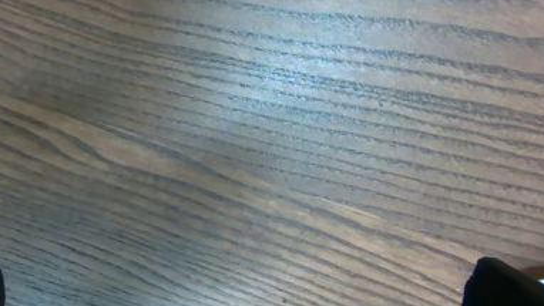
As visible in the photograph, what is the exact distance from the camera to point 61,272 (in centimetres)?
20.1

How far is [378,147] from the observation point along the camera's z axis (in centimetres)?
22.0

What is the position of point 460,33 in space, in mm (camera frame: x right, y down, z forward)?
(85, -55, 218)

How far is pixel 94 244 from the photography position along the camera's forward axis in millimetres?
201

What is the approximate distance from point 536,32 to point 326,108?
10.5 centimetres

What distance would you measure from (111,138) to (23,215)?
52 mm

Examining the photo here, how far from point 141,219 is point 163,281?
0.030 m

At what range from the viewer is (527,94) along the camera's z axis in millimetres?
230

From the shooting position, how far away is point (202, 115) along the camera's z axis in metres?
0.201

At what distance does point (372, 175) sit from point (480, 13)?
89 mm

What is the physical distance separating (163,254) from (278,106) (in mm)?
85

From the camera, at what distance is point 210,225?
0.690 feet

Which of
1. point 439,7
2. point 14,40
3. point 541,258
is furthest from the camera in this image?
point 541,258

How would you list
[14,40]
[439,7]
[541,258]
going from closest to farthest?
[14,40]
[439,7]
[541,258]

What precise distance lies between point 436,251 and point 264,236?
0.084 meters

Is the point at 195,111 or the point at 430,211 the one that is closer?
the point at 195,111

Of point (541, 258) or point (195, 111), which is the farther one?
point (541, 258)

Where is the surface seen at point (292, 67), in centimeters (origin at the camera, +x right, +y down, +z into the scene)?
(0.9, -3.8, 20.5)

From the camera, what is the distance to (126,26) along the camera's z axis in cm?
18.8

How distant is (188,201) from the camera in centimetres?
20.6

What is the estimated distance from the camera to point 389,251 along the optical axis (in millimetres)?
230

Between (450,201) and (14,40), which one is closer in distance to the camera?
(14,40)

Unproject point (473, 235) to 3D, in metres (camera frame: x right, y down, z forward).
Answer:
(0.096, 0.039, 0.237)
